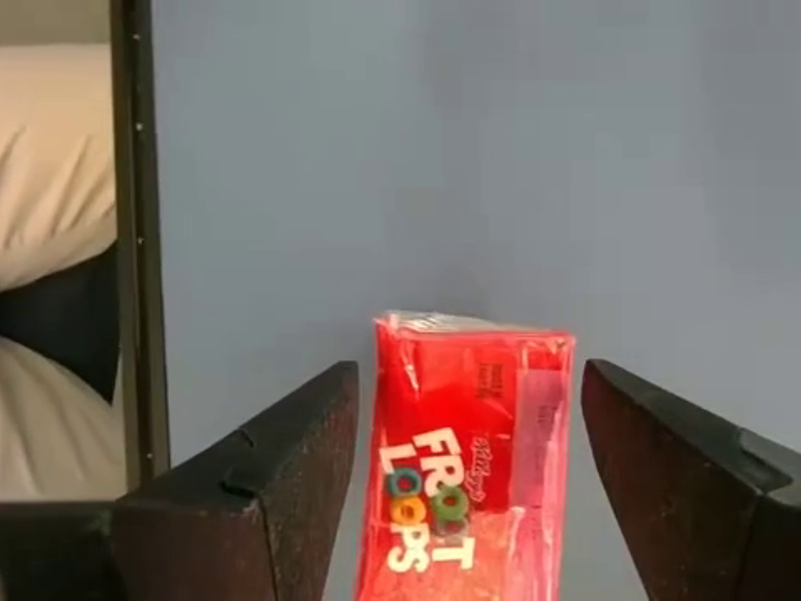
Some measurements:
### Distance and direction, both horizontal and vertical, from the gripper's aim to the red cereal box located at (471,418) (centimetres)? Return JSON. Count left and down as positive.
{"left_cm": 0.2, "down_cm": 0.7}

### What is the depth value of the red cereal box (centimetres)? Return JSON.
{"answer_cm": 11.1}

